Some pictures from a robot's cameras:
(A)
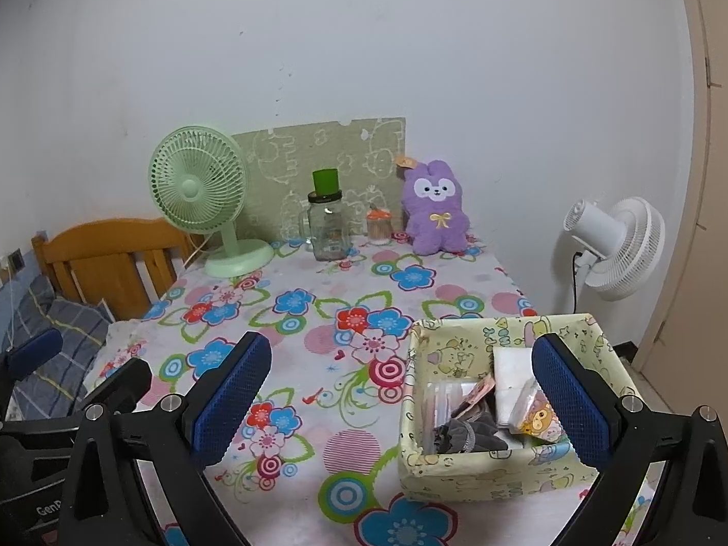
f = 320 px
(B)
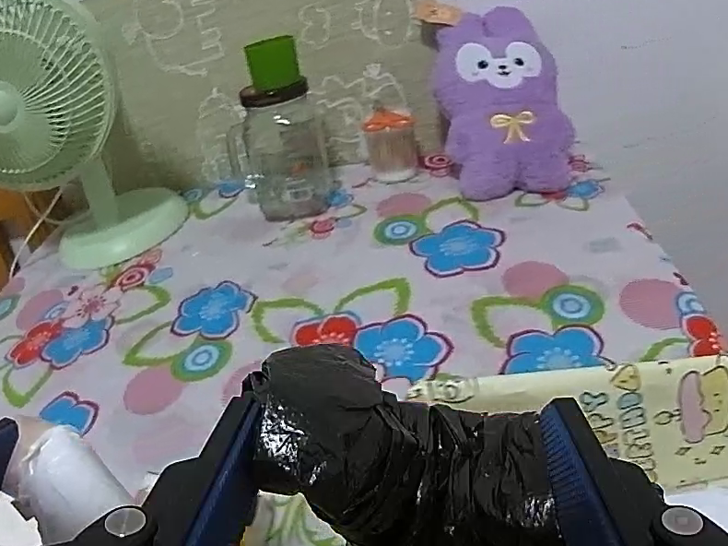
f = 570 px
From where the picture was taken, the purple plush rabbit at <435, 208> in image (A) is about 66 cm away.
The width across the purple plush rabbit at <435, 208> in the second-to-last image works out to 13 cm.
